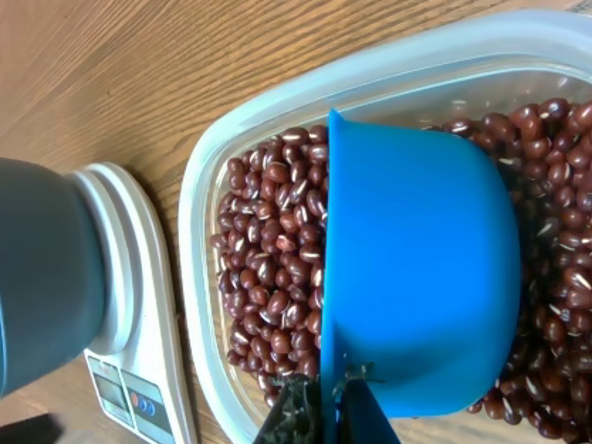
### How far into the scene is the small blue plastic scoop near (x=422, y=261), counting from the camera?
Looks like 9.5cm.

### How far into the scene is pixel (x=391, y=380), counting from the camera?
Looks like 9.8cm.

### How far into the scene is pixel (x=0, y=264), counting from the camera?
Looks like 26.5cm.

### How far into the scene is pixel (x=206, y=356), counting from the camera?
Looks like 17.1cm.

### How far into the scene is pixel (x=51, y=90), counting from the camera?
Looks like 48.3cm.

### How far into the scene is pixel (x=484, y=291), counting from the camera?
Looks like 9.6cm.

